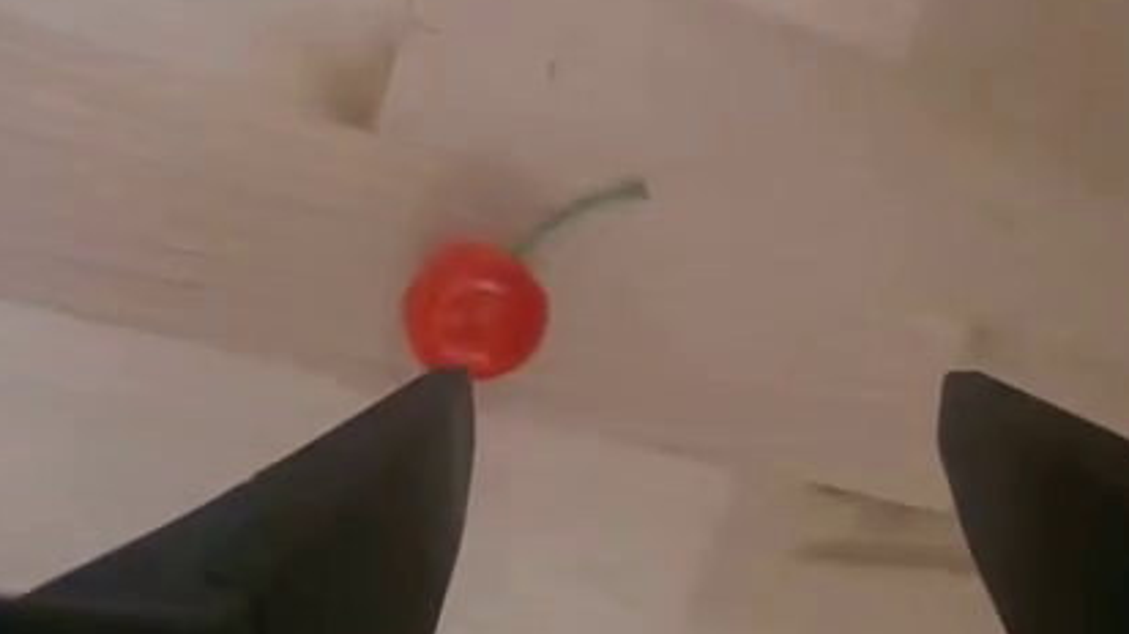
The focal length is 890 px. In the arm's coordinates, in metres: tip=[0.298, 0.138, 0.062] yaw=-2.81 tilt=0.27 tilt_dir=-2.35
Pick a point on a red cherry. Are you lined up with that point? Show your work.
Red cherry: at (474, 296)
Spot straight below the gripper: (605, 258)
Gap right in the image: about -0.028 m
Gap up in the image: about -0.002 m
Image right, in the arm's axes = (cos(yaw), sin(yaw)) = (cos(-2.81), sin(-2.81)) = (-0.946, -0.326)
Image up, in the arm's axes = (-sin(yaw), cos(yaw)) = (0.326, -0.946)
Move = gap right * image right + gap up * image up = -0.028 * (-0.946, -0.326) + (-0.002) * (0.326, -0.946) = (0.026, 0.011) m
Goal = tip + move = (0.298, 0.138) + (0.026, 0.011) = (0.324, 0.149) m
Length of the move = sqrt(0.026^2 + 0.011^2) = 0.028 m
Lined up (within 0.02 m)? 0.028 >= 0.02, so no
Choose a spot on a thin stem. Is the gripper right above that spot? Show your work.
Thin stem: at (627, 189)
Spot straight below the gripper: (605, 258)
Gap right in the image: about 0.004 m
Gap up in the image: about 0.015 m
Image right, in the arm's axes = (cos(yaw), sin(yaw)) = (cos(-2.81), sin(-2.81)) = (-0.946, -0.326)
Image up, in the arm's axes = (-sin(yaw), cos(yaw)) = (0.326, -0.946)
Move = gap right * image right + gap up * image up = 0.004 * (-0.946, -0.326) + 0.015 * (0.326, -0.946) = (0.001, -0.015) m
Goal = tip + move = (0.298, 0.138) + (0.001, -0.015) = (0.299, 0.123) m
Length of the move = sqrt(0.001^2 + (-0.015)^2) = 0.015 m
Lined up (within 0.02 m)? 0.015 < 0.02, so yes
